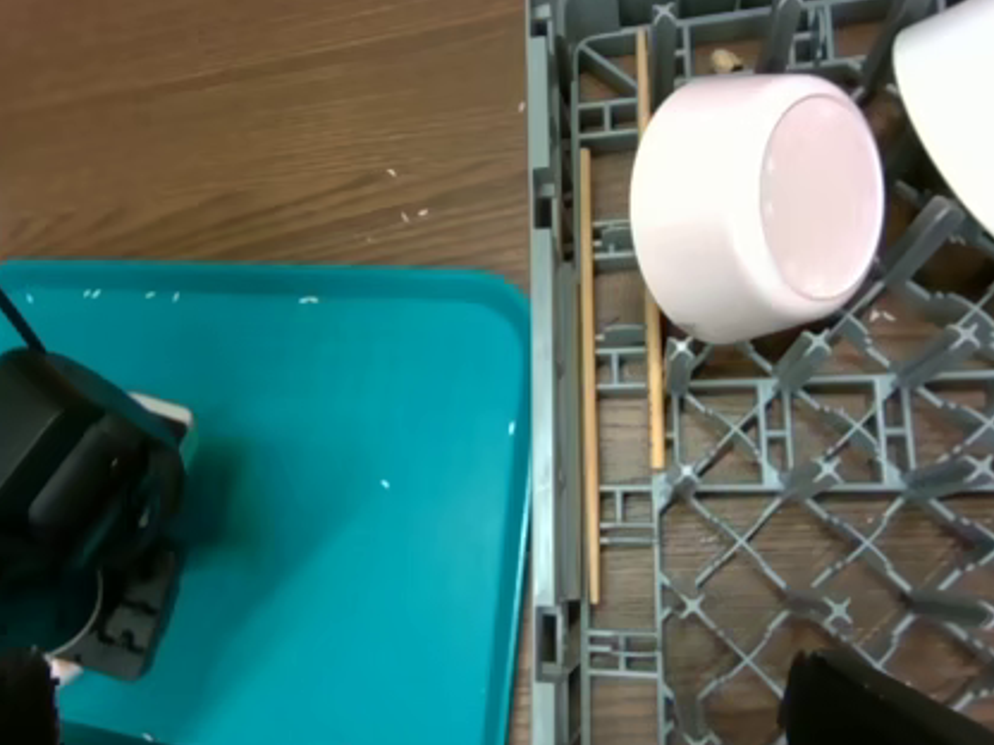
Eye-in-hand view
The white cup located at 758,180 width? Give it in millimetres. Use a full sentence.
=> To fit around the white cup located at 758,180, the fingers should spread 108 millimetres.
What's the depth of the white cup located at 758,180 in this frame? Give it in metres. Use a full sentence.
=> The z-distance from the camera to the white cup located at 758,180 is 0.29 metres.
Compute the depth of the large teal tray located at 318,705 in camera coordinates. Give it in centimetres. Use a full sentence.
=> Along the camera's viewing axis, the large teal tray located at 318,705 is 43 centimetres out.
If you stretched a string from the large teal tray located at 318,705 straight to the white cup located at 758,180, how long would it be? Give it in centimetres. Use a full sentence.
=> The Euclidean distance from the large teal tray located at 318,705 to the white cup located at 758,180 measures 34 centimetres.
